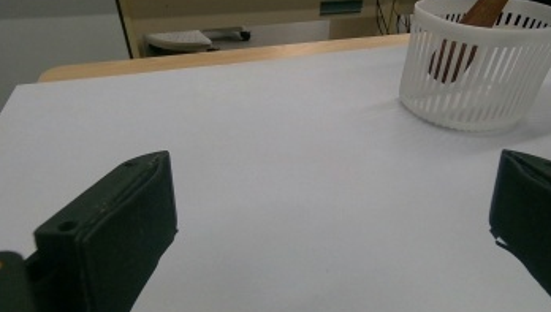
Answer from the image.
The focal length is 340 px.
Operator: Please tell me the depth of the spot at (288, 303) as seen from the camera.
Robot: The spot at (288, 303) is at a depth of 0.175 m.
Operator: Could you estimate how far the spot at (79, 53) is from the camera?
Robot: The depth of the spot at (79, 53) is 1.248 m.
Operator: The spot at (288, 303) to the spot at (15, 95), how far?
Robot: A string stretched from the spot at (288, 303) to the spot at (15, 95) would measure 0.330 m.
